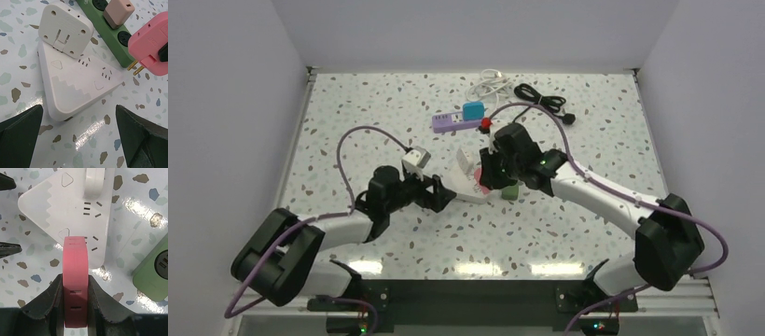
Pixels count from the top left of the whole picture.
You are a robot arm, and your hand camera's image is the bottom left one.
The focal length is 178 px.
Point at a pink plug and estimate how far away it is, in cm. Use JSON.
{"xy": [75, 268], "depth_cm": 11.0}
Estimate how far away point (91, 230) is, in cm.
21.9
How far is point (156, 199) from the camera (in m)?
0.23
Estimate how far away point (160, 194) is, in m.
0.22
